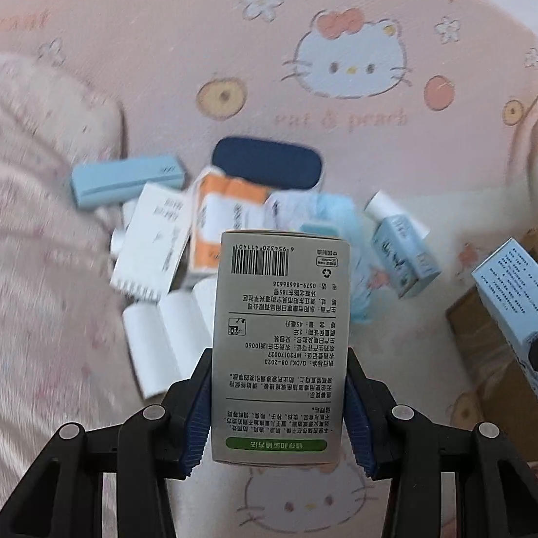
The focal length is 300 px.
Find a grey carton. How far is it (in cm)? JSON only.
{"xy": [281, 345], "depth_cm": 10.4}
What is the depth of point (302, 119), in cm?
38.1
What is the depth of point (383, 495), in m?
0.263
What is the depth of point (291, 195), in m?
0.330
